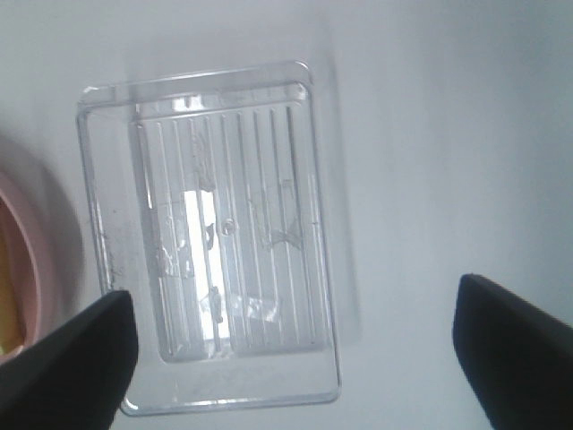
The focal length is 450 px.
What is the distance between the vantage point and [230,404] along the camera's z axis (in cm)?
30.0

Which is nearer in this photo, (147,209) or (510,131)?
(510,131)

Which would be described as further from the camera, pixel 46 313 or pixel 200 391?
pixel 200 391

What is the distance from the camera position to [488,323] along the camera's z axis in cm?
10.2

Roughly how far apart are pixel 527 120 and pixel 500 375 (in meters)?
0.227

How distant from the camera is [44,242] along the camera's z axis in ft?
0.952

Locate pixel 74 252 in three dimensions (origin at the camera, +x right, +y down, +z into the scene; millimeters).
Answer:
(-147, 37, 313)

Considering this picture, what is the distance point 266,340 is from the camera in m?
0.310

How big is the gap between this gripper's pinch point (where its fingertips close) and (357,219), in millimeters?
183

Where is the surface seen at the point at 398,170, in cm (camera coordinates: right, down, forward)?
(7.3, -1.8, 29.1)

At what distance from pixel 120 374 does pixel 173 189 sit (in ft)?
0.664

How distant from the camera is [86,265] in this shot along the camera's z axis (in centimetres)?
31.4

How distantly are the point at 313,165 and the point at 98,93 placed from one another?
15.0cm

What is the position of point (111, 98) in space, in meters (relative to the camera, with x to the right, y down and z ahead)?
(-0.116, -0.067, 0.299)

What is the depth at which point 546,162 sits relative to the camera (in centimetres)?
28.4

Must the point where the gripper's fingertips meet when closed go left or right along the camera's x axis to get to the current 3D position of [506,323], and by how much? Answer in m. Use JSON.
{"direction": "right", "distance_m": 0.046}

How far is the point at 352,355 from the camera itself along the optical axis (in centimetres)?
30.7

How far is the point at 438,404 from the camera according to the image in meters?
0.306

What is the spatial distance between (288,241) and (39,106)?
0.623 feet

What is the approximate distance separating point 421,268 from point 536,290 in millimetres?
74

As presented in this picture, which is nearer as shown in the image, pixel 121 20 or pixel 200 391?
pixel 121 20

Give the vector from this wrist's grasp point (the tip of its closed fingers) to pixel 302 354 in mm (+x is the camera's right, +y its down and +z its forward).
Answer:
(11, 76, 189)

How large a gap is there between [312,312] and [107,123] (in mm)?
187

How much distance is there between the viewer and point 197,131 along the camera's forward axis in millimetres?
297

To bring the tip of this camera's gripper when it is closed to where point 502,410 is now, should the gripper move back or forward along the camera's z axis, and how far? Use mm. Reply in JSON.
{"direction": "back", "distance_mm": 22}
